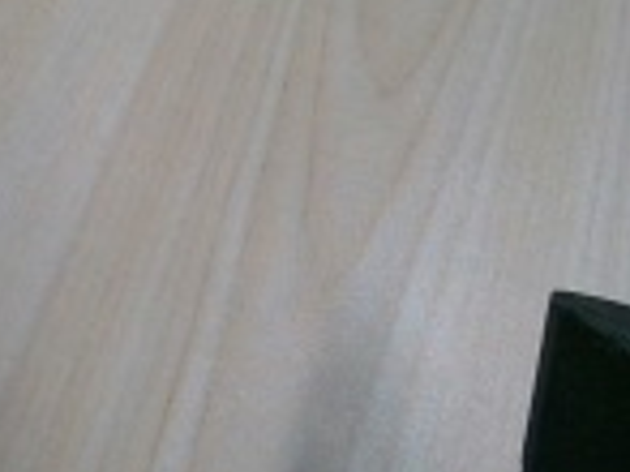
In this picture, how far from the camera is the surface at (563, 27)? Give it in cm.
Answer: 18.7 cm
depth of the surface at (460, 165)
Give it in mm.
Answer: 163 mm
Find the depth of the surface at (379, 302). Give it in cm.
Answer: 14.5 cm
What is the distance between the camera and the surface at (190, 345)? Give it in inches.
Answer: 5.2 in
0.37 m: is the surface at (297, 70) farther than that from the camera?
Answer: no
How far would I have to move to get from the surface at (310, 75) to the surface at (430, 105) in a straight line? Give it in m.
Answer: 0.021 m
